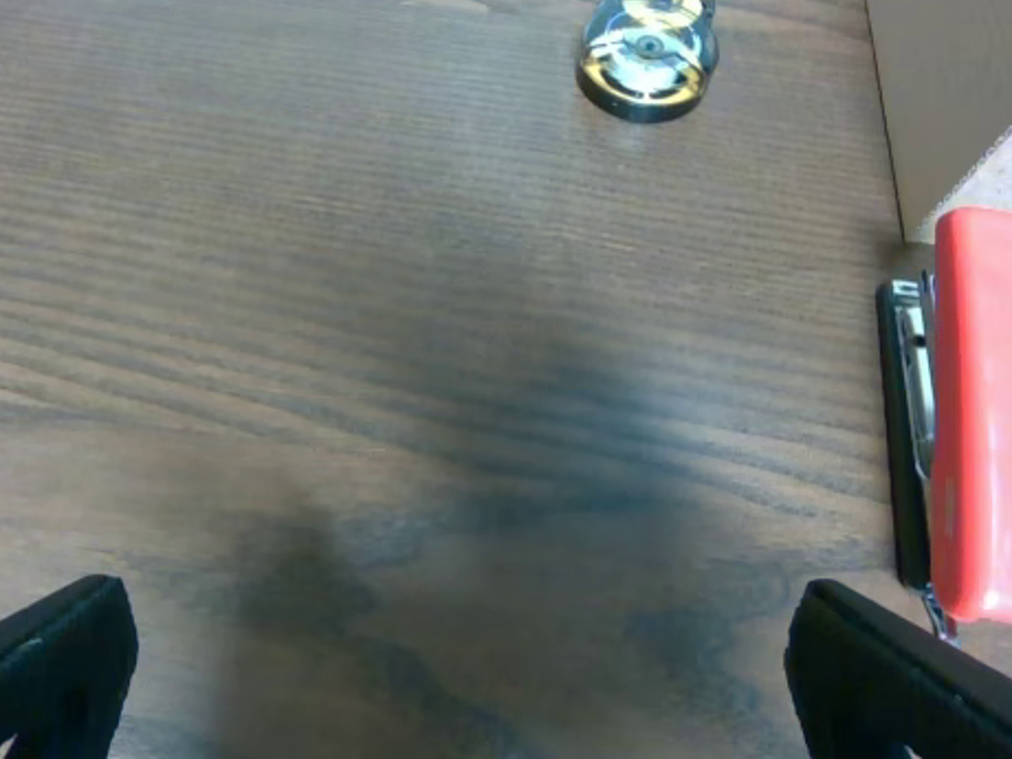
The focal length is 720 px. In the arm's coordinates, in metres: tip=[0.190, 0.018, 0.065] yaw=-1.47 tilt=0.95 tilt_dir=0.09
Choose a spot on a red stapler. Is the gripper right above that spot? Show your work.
Red stapler: pixel (962, 320)
Spot straight below the gripper: (442, 670)
Gap right in the picture ~ 0.120 m
Gap up in the picture ~ 0.074 m
Picture right, in the arm's axes = (cos(yaw), sin(yaw)) = (cos(-1.47), sin(-1.47)) = (0.101, -0.995)
Picture up, in the arm's axes = (-sin(yaw), cos(yaw)) = (0.995, 0.101)
Move = gap right * picture right + gap up * picture up = 0.120 * (0.101, -0.995) + 0.074 * (0.995, 0.101) = (0.086, -0.112) m
New position = tip + move = (0.190, 0.018) + (0.086, -0.112) = (0.276, -0.094) m
Distance to move = sqrt(0.086**2 + (-0.112)**2) = 0.141 m
Lined up (within 0.02 m)? 0.141 >= 0.02, so no
